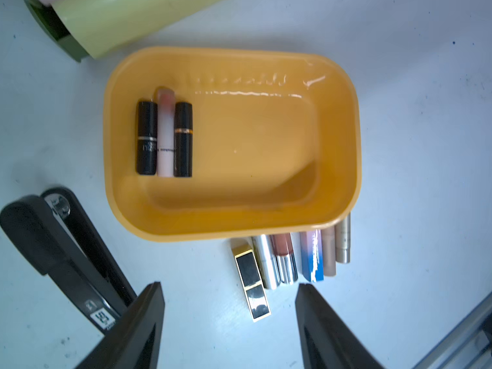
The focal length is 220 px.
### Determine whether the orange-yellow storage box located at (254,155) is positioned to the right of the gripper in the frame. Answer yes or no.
yes

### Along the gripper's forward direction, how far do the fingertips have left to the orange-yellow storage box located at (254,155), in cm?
18.8

